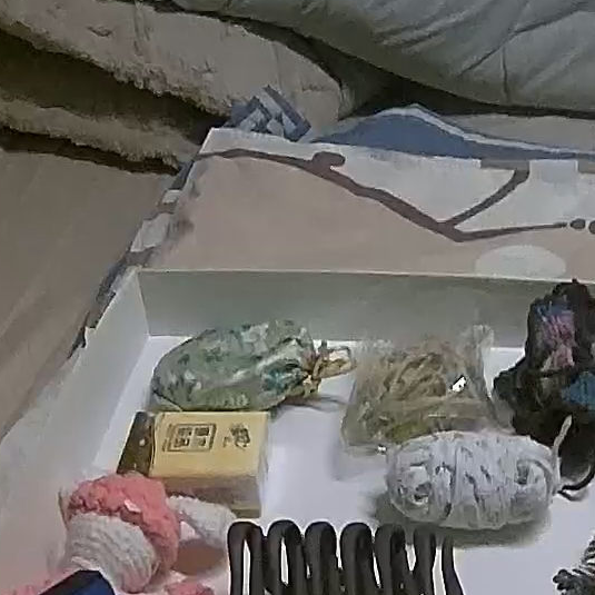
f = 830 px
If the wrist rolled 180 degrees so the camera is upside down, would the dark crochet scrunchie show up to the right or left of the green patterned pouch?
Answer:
left
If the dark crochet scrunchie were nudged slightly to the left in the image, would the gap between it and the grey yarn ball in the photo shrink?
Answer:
yes
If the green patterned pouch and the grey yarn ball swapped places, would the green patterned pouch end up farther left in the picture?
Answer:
no
